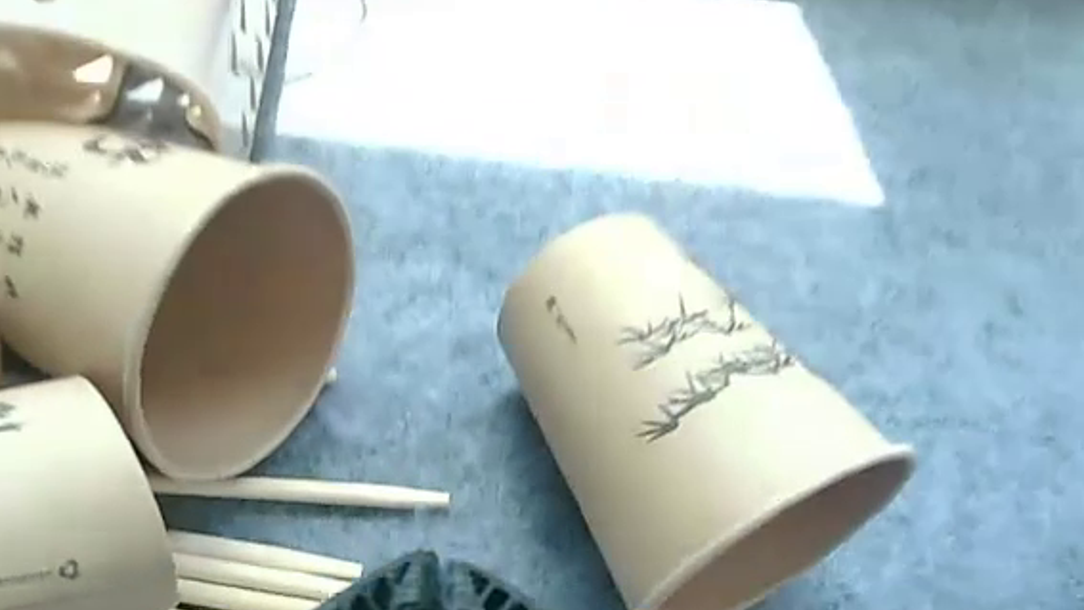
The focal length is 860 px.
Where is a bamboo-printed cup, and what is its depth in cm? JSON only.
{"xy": [717, 467], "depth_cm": 17.3}
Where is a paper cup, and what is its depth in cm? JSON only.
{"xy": [178, 303], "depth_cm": 22.8}
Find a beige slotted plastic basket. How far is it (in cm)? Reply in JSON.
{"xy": [140, 41], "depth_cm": 19.2}
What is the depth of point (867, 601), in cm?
23.5
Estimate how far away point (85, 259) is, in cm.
17.1
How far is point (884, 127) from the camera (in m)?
0.33
